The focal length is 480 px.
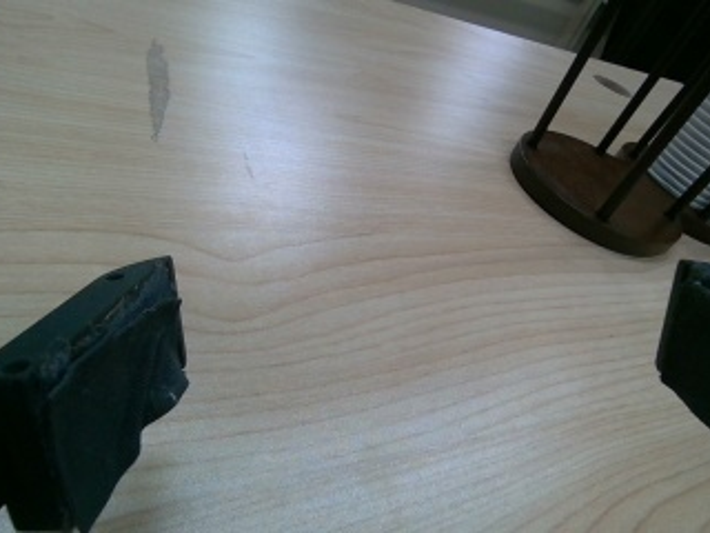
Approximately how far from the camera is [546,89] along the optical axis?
1.409 ft

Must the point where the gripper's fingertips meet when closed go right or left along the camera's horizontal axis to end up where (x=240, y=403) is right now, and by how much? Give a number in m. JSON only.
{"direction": "left", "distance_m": 0.043}

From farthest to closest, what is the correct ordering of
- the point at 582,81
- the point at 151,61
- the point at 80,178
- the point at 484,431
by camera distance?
the point at 582,81
the point at 151,61
the point at 80,178
the point at 484,431

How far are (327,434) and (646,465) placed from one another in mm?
109

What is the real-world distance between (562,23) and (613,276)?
188.5 cm

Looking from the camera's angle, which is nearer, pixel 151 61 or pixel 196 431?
pixel 196 431

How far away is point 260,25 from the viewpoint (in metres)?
0.315

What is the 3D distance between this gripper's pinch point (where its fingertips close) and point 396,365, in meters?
0.045

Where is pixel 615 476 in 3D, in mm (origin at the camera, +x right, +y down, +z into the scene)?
(82, 66, 148)

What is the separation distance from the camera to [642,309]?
8.67 inches

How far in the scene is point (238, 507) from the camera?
0.109 m

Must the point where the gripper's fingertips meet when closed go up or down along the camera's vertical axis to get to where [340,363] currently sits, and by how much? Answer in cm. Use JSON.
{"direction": "down", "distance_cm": 2.2}

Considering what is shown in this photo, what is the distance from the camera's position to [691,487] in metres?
0.154

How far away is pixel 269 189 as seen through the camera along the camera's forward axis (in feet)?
0.641

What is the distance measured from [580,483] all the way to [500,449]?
2.7 cm

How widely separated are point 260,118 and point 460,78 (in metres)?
0.203

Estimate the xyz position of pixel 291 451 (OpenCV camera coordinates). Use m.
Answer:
(-0.016, 0.047, 0.122)

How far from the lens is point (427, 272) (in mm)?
190

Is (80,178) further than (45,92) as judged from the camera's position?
No

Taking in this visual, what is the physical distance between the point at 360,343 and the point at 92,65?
178 millimetres

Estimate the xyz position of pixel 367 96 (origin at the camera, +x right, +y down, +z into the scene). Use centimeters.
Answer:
(0.8, -10.2, 28.9)

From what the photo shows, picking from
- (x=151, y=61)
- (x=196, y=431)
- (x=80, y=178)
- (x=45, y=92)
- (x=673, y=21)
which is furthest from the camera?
(x=673, y=21)

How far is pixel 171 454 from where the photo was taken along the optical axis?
0.113 metres

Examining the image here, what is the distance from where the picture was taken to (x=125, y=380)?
0.228 feet

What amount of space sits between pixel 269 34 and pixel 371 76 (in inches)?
2.77

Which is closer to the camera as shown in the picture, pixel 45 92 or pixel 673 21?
pixel 45 92

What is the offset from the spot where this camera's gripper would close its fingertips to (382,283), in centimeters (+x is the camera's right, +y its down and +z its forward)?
(-0.3, -0.1, 6.4)
